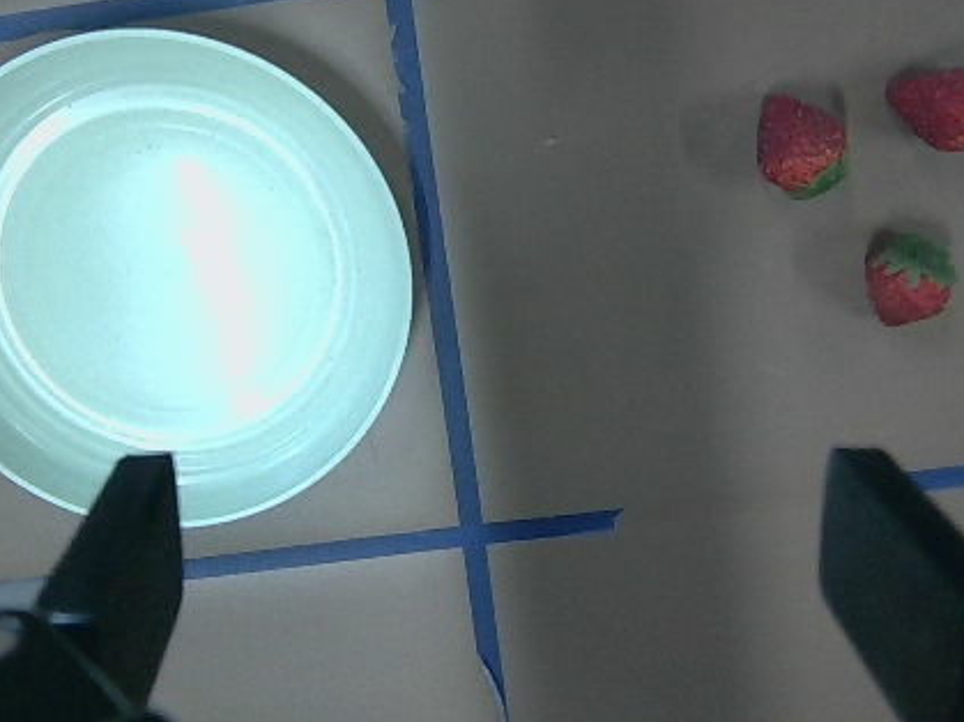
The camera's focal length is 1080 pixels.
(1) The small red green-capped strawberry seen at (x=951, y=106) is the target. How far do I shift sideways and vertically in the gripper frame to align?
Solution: Right by 17.2 cm, up by 3.3 cm.
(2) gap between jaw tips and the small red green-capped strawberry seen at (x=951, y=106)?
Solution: Approximately 29.6 cm.
